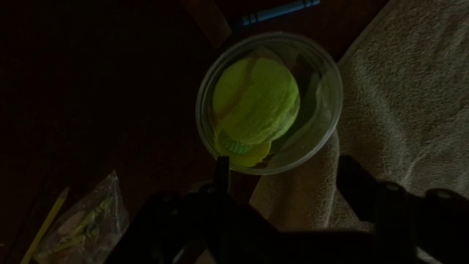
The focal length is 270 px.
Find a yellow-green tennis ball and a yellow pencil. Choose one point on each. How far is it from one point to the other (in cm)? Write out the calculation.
Yellow-green tennis ball: pixel (256, 98), depth: about 16.9 cm
Yellow pencil: pixel (45, 225), depth: about 30.9 cm
Difference across the image: about 26.4 cm
Depth difference = 30.9 - 16.9 = 14.0 cm
Distance = sqrt(difference across the image^2 + depth difference^2) = sqrt(26.4^2 + 14.0^2) = 29.9 cm
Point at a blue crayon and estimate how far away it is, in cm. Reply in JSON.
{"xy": [280, 13], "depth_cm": 24.6}
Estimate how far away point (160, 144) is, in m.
0.289
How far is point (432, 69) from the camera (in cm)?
29.5
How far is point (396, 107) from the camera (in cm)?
30.9
